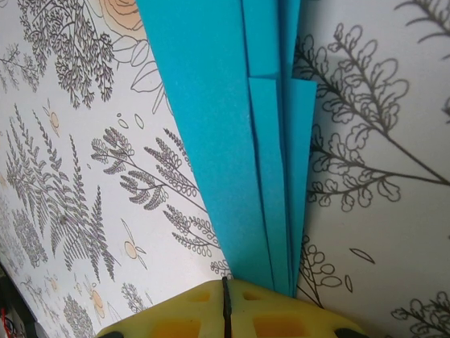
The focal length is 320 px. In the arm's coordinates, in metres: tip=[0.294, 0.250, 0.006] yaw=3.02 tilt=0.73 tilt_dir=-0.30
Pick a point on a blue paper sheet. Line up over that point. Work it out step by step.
Blue paper sheet: pixel (193, 18)
Spot straight below the gripper: (231, 292)
Error right in the image ≈ -0.004 m
Error up in the image ≈ 0.074 m
Image right, in the arm's axes = (cos(yaw), sin(yaw)) = (cos(3.02), sin(3.02)) = (-0.993, 0.121)
Image up, in the arm's axes = (-sin(yaw), cos(yaw)) = (-0.121, -0.993)
Move = error right × image right + error up × image up = -0.004 × (-0.993, 0.121) + 0.074 × (-0.121, -0.993) = (-0.005, -0.074) m
New position = tip + move = (0.294, 0.250) + (-0.005, -0.074) = (0.289, 0.176) m
Length of the move = √((-0.005)² + (-0.074)²) = 0.074 m
Lined up to begin with (within 0.02 m)? 0.074 ≥ 0.02, so no
